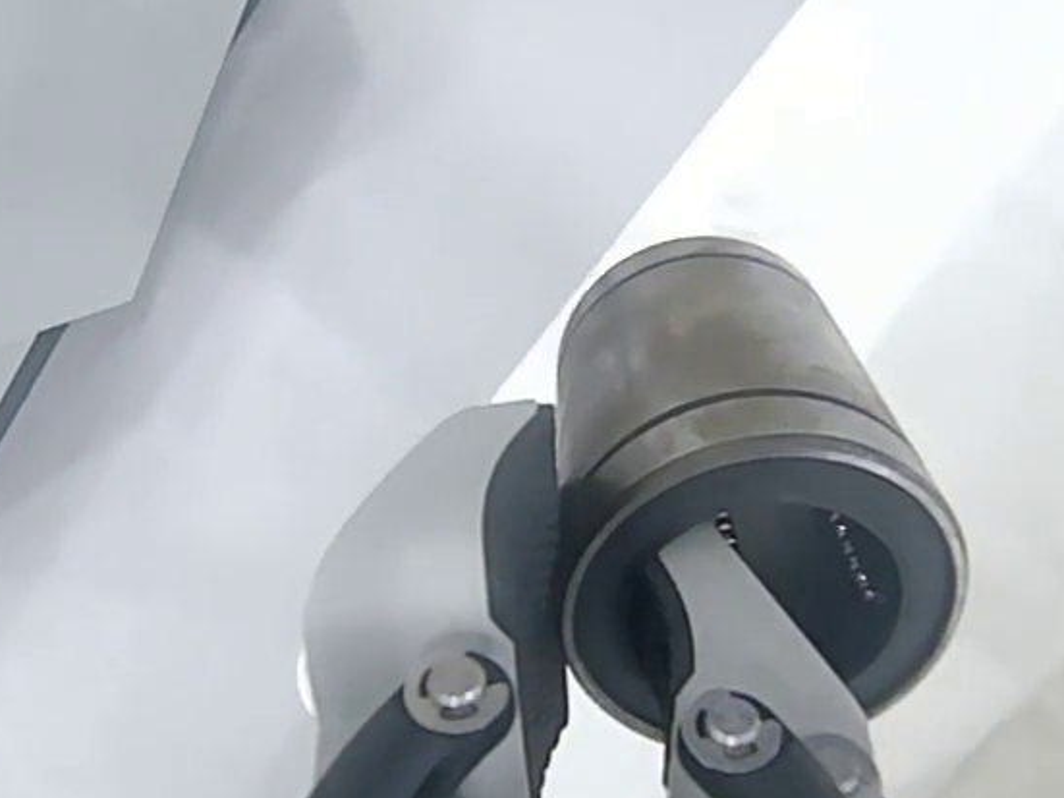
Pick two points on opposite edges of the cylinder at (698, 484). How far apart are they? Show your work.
Physical span ≈ 4.7 cm
Edge pixels: (562, 501), (918, 457)
Span in pixels = sqrt((918 - 562)^2 + (501 - 457)^2) = 359 px
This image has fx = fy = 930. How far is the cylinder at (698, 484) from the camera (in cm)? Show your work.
Depth = focal length * physical span / span in pixels = 930 * 4.7 / 359 = 12.2 cm
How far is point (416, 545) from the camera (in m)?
0.105
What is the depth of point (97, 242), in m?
0.707
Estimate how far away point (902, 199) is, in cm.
27.3
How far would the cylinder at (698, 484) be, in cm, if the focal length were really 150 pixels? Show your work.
Depth = focal length * physical span / span in pixels = 150 * 4.7 / 359 = 2.0 cm
